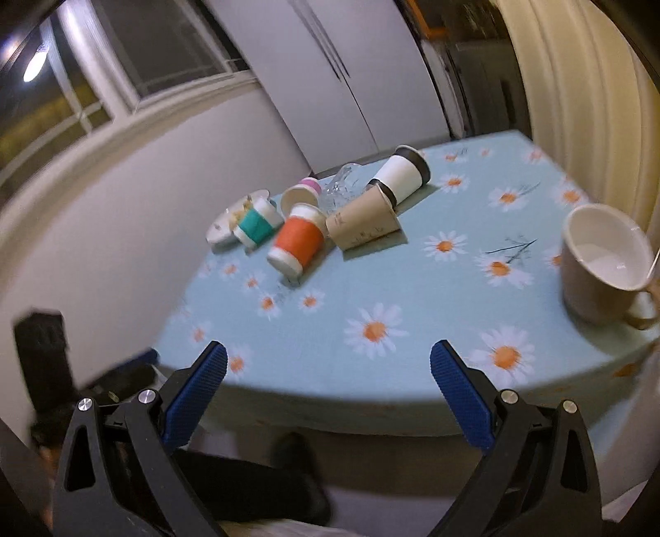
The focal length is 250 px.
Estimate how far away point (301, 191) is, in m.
0.43
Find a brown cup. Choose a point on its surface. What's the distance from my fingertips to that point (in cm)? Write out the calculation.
Where the fingertips would meet: pixel (328, 344), depth ≈ 12.9 cm
Brown cup: pixel (365, 219), depth ≈ 31.2 cm
Forward = object depth − fingertip depth = 31.2 − 12.9 = 18.3 cm
Right of the fingertips ≈ 4.8 cm
Down from the fingertips ≈ -10.7 cm
Total distance = √(forward² + right² + down²) = √(18.3² + 4.8² + (-10.7)²) = 21.7 cm
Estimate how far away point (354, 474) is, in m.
0.47
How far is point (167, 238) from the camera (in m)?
0.77
